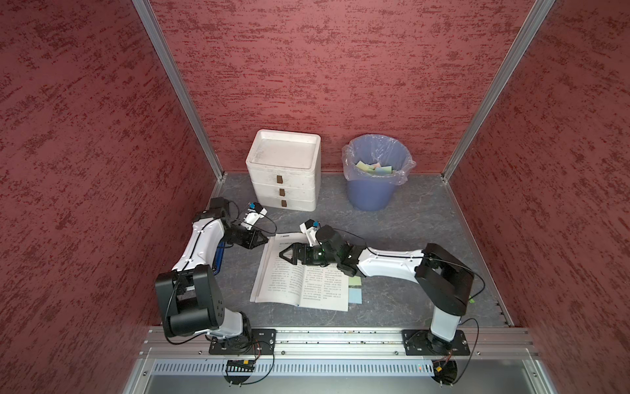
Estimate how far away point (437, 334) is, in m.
0.635
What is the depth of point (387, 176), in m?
0.845
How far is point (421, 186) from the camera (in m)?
1.182
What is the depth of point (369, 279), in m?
0.888
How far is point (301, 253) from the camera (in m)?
0.723
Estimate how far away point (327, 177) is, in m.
1.219
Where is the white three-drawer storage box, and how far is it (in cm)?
(285, 172), 90.7 cm
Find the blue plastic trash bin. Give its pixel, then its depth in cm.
(374, 176), 84.6 cm
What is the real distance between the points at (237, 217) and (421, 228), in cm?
75.6
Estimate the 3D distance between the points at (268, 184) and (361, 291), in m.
0.549
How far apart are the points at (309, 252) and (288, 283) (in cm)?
16.3
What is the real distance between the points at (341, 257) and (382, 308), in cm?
30.3
